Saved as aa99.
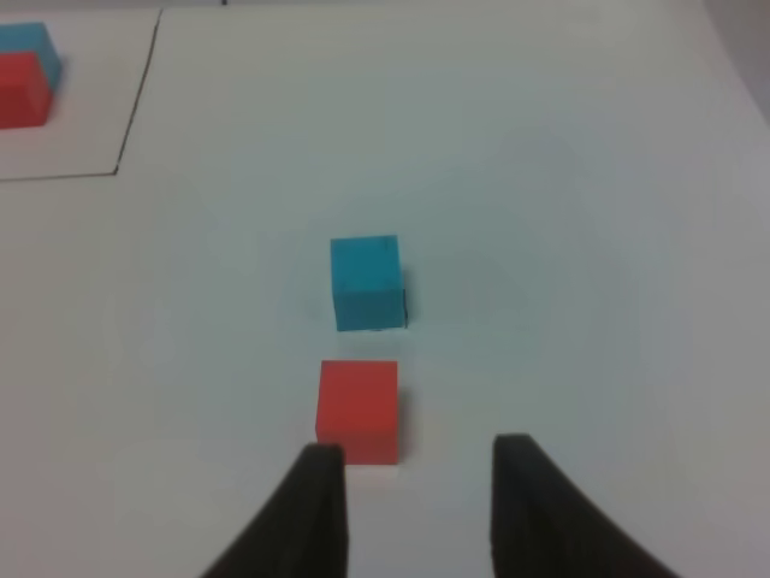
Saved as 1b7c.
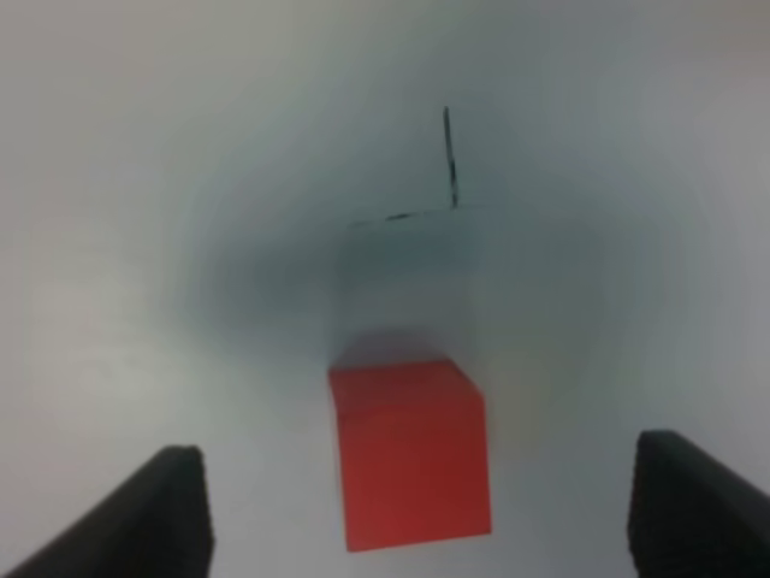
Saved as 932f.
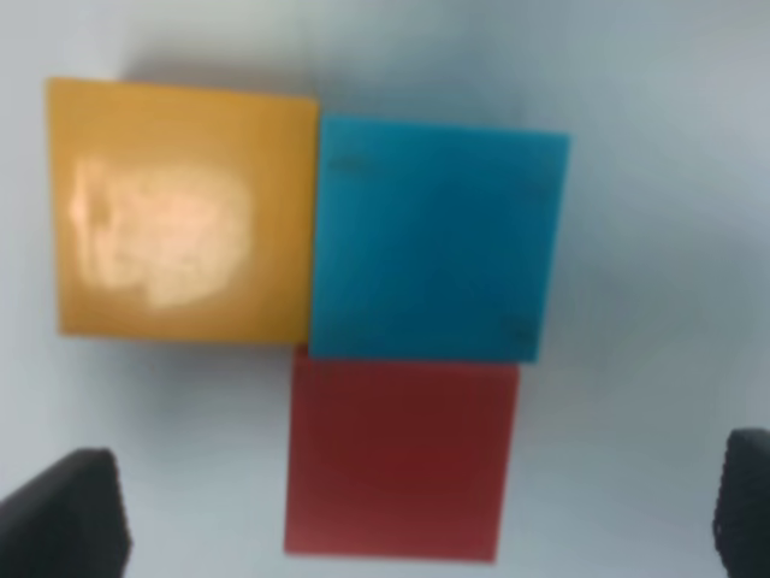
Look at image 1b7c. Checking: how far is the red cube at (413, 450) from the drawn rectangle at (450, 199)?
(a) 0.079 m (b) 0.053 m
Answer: (a) 0.079 m
